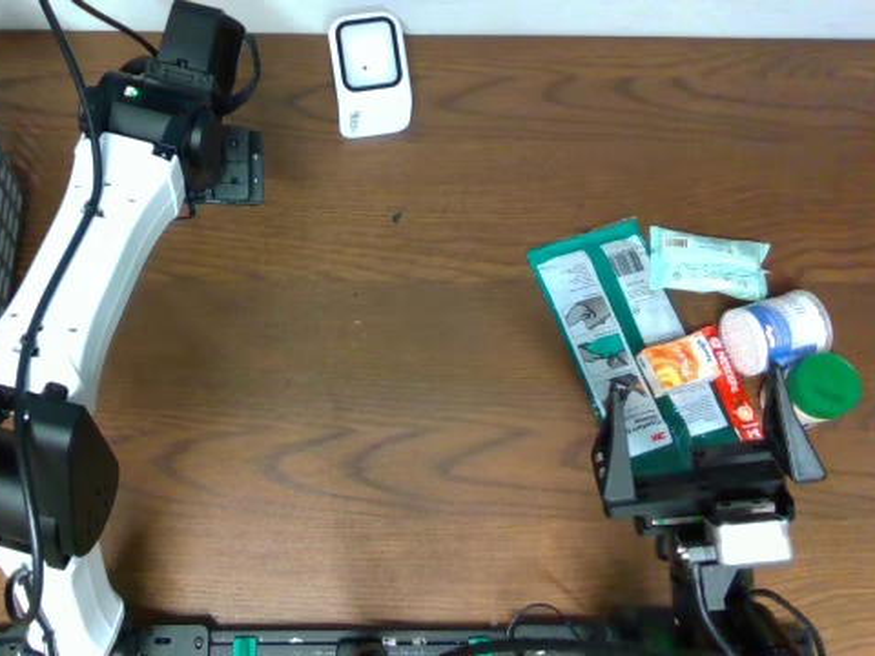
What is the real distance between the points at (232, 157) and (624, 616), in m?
0.52
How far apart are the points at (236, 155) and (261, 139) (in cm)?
3.9
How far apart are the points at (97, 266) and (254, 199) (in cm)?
28.3
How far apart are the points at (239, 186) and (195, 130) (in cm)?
17.7
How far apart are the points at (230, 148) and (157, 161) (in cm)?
21.1
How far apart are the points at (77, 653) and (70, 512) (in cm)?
23.3
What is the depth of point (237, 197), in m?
0.73
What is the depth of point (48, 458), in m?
0.44
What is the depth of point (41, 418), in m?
0.43
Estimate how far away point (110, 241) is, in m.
0.49
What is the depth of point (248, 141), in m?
0.72
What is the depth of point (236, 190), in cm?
72.5
